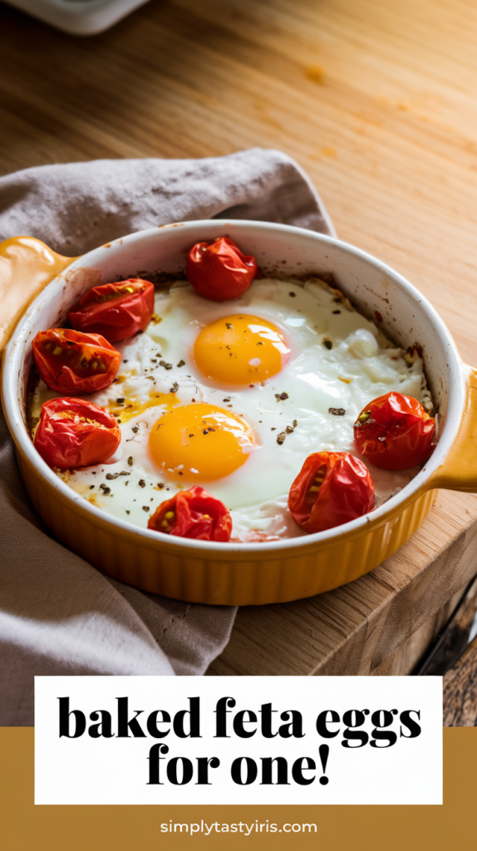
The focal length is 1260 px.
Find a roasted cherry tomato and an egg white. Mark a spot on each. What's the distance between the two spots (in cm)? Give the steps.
Roasted cherry tomato: at (75, 360), depth ≈ 47.7 cm
Egg white: at (256, 404), depth ≈ 49.3 cm
Gap across the image ≈ 7.1 cm
Depth gap = 49.3 - 47.7 = 1.6 cm
Distance = √(gap across the image² + depth gap²) = √(7.1² + 1.6²) = 7.3 cm
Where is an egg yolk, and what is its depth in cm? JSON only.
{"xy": [199, 441], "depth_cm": 47.0}
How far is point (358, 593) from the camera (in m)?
0.462
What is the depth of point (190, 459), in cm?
46.7
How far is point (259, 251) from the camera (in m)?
0.530
